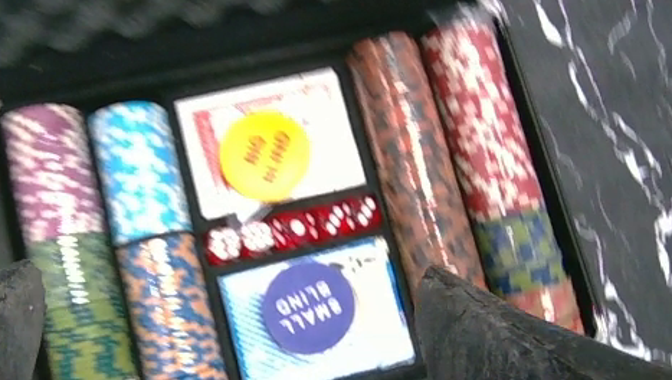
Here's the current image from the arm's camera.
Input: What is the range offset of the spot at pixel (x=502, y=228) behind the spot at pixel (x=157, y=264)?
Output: 4.6 cm
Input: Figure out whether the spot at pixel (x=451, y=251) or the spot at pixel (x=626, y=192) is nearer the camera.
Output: the spot at pixel (x=451, y=251)
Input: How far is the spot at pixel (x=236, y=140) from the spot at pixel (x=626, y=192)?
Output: 24.4 cm
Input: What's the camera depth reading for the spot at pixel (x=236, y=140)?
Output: 32.2 cm
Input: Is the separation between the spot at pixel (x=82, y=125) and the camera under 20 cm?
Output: no
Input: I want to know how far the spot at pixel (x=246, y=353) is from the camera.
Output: 31.2 cm
